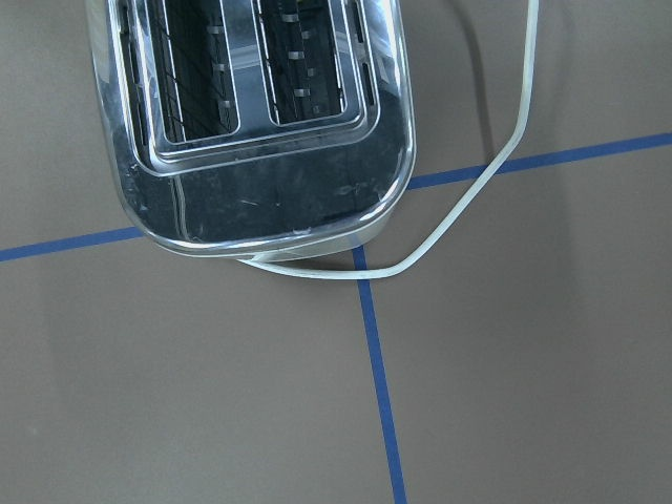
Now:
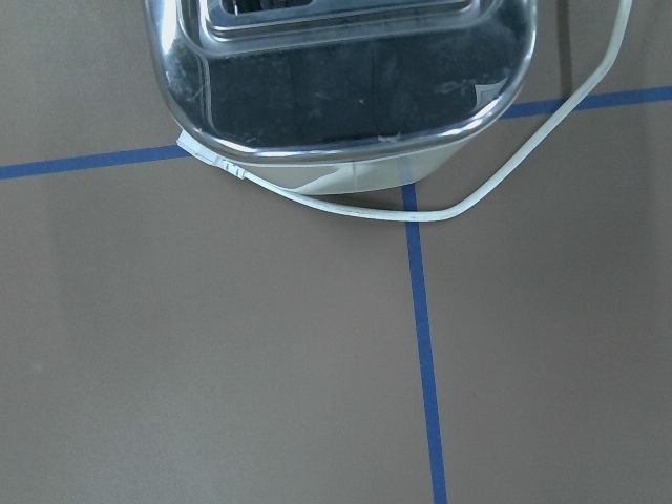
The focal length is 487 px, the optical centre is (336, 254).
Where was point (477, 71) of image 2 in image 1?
[366, 176]
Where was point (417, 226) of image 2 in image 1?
[367, 283]
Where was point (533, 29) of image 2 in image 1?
[410, 140]
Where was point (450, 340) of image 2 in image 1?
[405, 384]
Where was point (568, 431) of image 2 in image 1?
[518, 462]
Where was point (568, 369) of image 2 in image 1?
[513, 404]
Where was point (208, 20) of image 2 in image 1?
[156, 147]
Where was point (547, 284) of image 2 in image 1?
[487, 328]
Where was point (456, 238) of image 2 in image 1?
[402, 292]
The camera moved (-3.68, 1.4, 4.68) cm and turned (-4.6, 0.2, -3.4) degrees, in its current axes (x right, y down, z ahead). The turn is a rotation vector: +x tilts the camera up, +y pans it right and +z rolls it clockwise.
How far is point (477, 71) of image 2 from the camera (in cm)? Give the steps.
In image 1: (366, 176)
Lens distortion: small
With the camera's turn undone = (366, 176) rotated by (4.6, -0.2, 3.4) degrees = (371, 137)
Parallax in x = 371 - 477 = -106 px
Pixels from centre = 371 - 336 = 35 px
Depth = (focal length × move right - pixels from centre × move ahead) / parallax = (487 × (-3.68) - 35 × 4.68) / (-106) = (-1792.16 - 163.8) / (-106) = -1955.96 / (-106) = 18.5 cm
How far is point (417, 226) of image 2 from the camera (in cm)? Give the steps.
In image 1: (367, 283)
Lens distortion: small
With the camera's turn undone = (367, 283) rotated by (4.6, -0.2, 3.4) degrees = (365, 246)
Parallax in x = 365 - 417 = -52 px
Pixels from centre = 365 - 336 = 29 px
Depth = (focal length × move right - pixels from centre × move ahead) / parallax = (487 × (-3.68) - 29 × 4.68) / (-52) = (-1792.16 - 135.72) / (-52) = -1927.88 / (-52) = 37.1 cm
